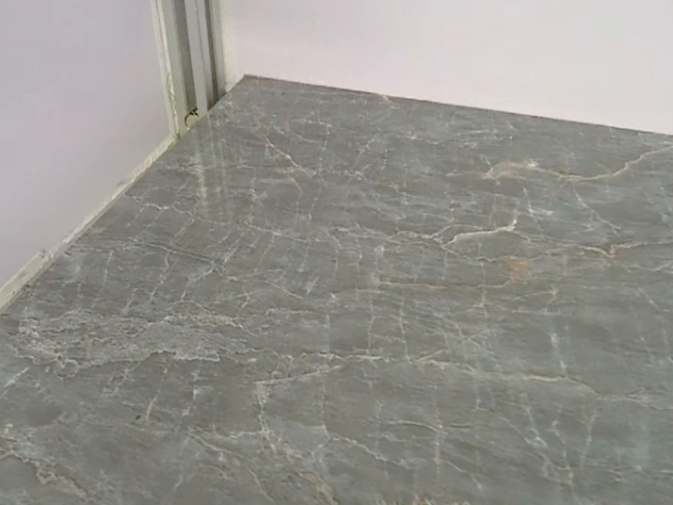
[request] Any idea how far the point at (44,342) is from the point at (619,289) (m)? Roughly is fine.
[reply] 0.26
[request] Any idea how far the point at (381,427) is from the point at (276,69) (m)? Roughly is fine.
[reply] 0.31
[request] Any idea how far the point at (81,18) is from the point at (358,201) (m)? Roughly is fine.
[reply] 0.18
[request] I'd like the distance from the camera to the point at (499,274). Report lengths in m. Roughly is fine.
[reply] 0.31
